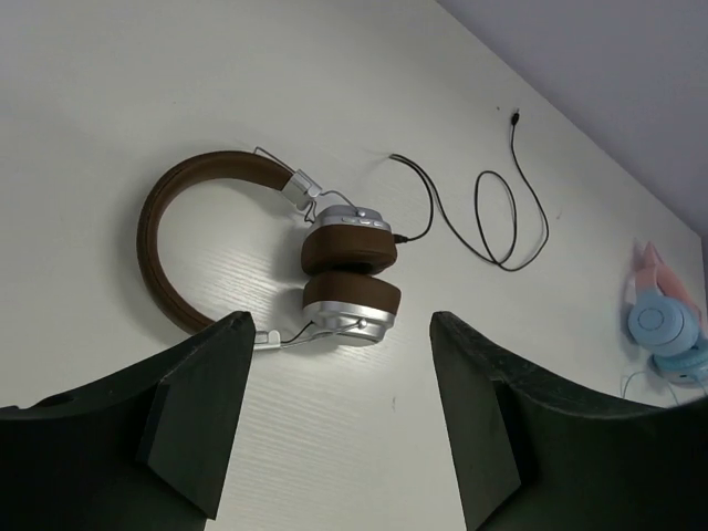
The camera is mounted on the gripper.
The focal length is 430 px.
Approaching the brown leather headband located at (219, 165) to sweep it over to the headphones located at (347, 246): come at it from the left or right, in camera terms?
Left.
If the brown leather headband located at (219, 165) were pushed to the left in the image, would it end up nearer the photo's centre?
No.
